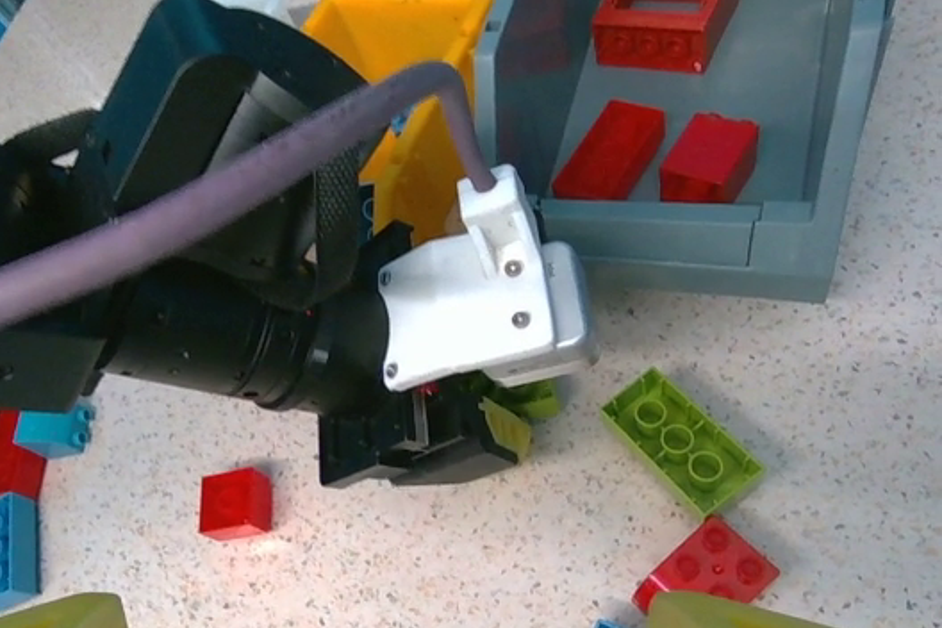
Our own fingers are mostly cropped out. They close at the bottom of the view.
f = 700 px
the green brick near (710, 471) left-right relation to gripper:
right
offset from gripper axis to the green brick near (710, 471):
140 millimeters right, 97 millimeters down
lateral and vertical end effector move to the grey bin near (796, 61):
227 millimeters right, 55 millimeters up
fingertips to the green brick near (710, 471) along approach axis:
176 millimeters
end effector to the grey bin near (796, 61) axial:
344 millimeters
